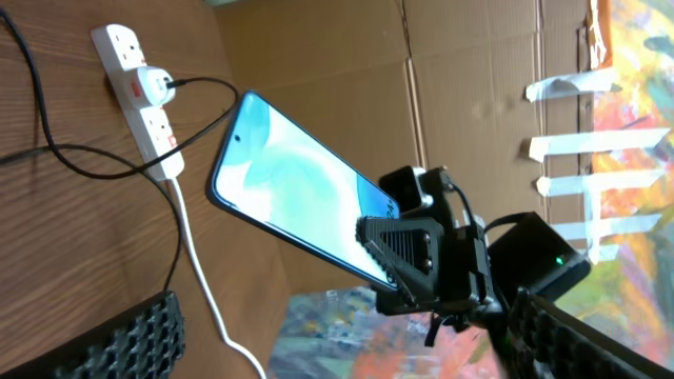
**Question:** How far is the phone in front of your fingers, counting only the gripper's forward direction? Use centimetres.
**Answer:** 11.5

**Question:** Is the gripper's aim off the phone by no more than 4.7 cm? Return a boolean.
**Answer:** true

